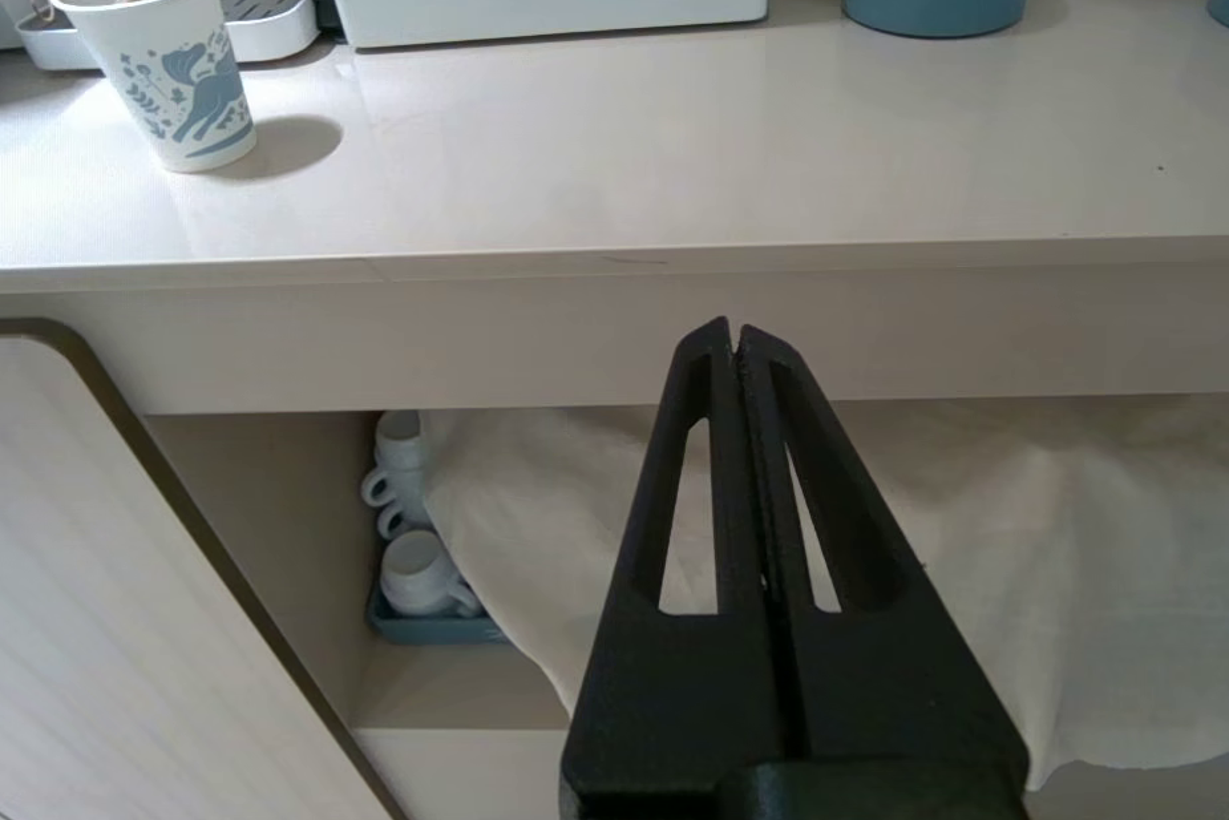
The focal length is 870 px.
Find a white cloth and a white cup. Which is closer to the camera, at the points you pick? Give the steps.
White cloth: pixel (1087, 509), depth ≈ 65.1 cm
White cup: pixel (425, 589), depth ≈ 76.0 cm
Comparison: 65.1 < 76.0
Closer to the camera: white cloth
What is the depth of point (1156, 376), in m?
0.43
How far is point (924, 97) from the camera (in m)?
0.48
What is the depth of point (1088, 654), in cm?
68.7
